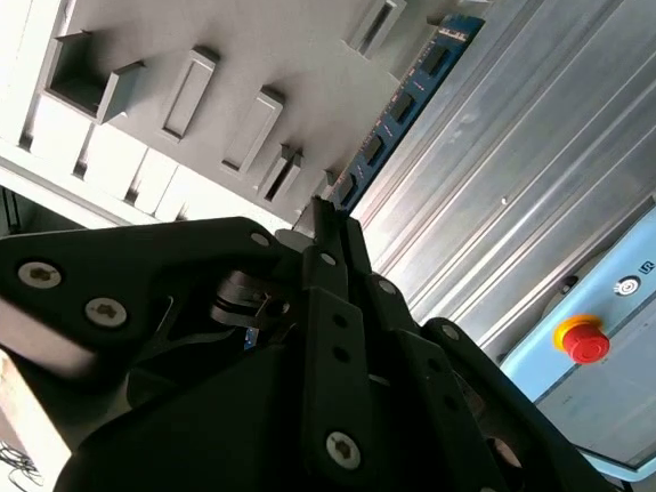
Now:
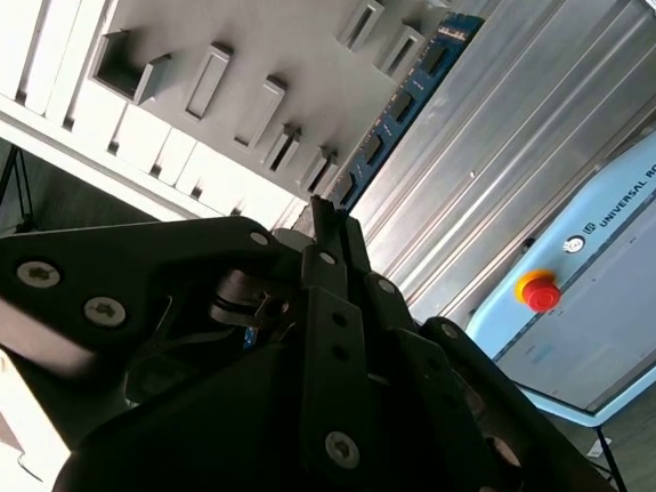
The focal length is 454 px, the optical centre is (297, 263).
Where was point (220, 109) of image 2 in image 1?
[205, 126]
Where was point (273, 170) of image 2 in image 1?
[269, 199]
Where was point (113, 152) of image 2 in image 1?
[80, 175]
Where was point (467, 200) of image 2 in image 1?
[497, 231]
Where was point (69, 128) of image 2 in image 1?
[26, 147]
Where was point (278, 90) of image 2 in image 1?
[275, 104]
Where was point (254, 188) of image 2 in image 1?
hidden
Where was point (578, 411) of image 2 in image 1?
[618, 465]
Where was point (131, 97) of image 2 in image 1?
[94, 114]
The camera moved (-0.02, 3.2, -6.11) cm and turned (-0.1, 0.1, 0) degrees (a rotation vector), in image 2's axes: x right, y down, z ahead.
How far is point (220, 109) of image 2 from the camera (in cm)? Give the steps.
Same point in image 1: (205, 126)
Lens distortion: small
Corrected for the turn = (205, 126) rotated by (0.1, -0.1, 0) degrees = (204, 125)
Shift in x = 204 - 220 = -16 px
Pixels from centre = 204 - 297 = -93 px
Depth = (focal length * move right - pixels from centre * move ahead) / shift = (454 * (-0.02) - (-93) * (-6.11)) / (-16) = (-9.08 - 568.23) / (-16) = -577.31 / (-16) = 36.1 cm
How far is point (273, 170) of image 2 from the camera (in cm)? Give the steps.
Same point in image 1: (269, 199)
Lens distortion: small
Corrected for the turn = (269, 199) rotated by (0.1, -0.1, 0) degrees = (268, 198)
Shift in y = 198 - 170 = 28 px
Pixels from centre = 198 - 263 = -65 px
Depth = (focal length * move down - pixels from centre * move ahead) / shift = (454 * 3.2 - (-65) * (-6.11)) / 28 = (1452.8 - 397.15) / 28 = 1055.65 / 28 = 37.7 cm
